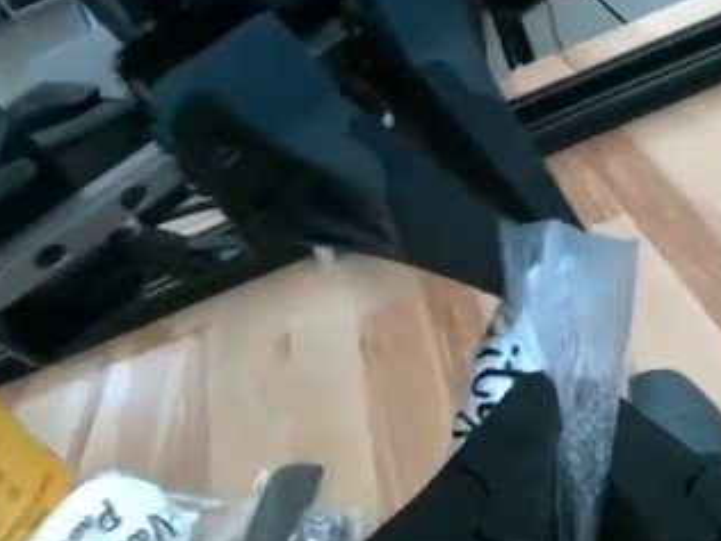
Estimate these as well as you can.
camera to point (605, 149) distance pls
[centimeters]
49.4 centimeters.
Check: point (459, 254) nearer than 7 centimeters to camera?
No.
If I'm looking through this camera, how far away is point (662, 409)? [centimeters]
Roughly 25.2 centimeters.
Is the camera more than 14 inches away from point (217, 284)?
Yes.
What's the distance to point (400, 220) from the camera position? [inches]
I'd estimate 5.6 inches.
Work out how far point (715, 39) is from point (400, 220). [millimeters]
Around 495 millimeters, point to point.
